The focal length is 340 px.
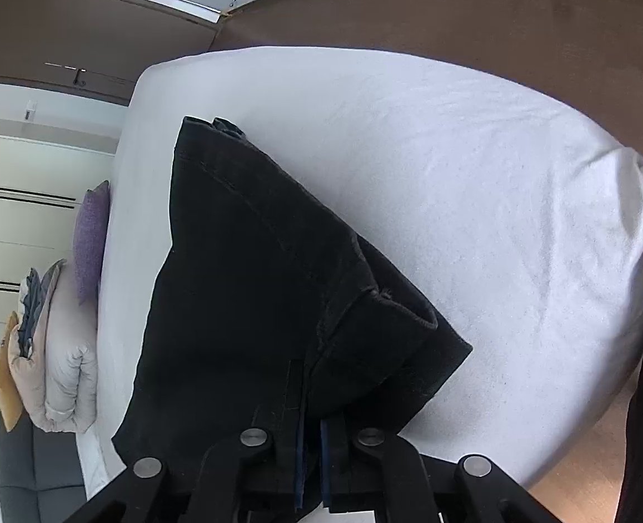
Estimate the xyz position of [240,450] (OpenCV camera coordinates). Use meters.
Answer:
(-0.019, 0.043, 0.069)

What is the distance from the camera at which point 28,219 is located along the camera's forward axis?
73.79 inches

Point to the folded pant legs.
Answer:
(255, 279)

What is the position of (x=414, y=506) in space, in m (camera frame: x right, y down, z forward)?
(0.018, 0.045, 0.050)

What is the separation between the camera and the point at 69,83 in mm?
1930

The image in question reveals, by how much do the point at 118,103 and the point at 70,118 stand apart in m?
0.43

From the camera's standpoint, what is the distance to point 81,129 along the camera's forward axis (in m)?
2.18

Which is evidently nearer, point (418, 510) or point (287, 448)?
point (418, 510)

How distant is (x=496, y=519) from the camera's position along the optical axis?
44mm

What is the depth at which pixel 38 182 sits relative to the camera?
182.5 centimetres

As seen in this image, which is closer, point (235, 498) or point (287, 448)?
point (235, 498)

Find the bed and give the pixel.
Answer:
(487, 190)

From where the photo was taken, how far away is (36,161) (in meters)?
1.75

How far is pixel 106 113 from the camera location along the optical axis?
7.445 ft

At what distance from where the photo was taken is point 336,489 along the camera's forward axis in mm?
63

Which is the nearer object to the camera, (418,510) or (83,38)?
(418,510)

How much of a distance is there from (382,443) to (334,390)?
0.03 meters

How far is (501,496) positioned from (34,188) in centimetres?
284.6

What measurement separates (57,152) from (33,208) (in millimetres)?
467
